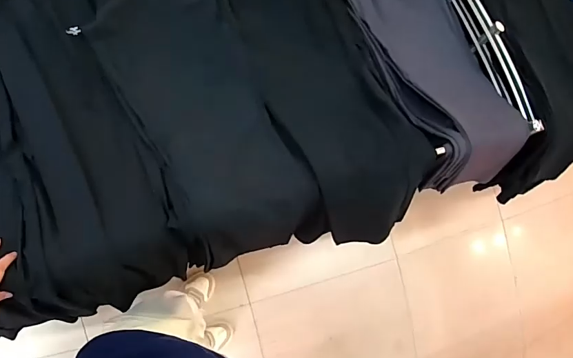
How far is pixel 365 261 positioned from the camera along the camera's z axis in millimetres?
1567

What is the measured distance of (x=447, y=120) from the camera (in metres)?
0.83

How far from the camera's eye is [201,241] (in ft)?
2.10

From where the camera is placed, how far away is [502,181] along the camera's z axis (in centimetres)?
114.3

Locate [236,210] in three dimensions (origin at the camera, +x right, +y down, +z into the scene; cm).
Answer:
(-7.5, 4.8, 63.2)

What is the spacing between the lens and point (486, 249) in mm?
1684

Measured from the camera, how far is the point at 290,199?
66.9 cm

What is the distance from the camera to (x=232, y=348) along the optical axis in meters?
1.37

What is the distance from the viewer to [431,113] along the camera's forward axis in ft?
2.77

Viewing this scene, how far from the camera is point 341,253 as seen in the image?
154.8cm

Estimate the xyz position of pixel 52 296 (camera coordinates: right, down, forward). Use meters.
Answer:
(-0.365, 0.180, 0.575)
